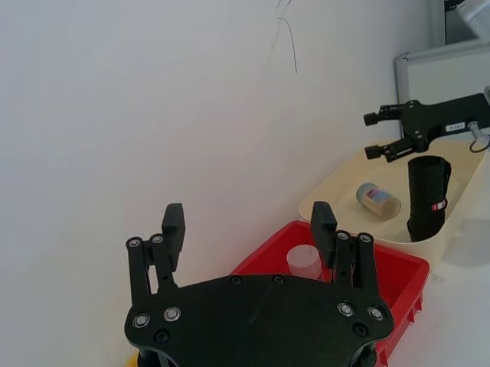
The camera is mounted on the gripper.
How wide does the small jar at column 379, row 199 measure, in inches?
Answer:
Around 2.0 in
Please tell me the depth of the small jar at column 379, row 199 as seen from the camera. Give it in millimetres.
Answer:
Around 586 mm
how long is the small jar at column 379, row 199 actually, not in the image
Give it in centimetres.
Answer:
Around 9.2 cm
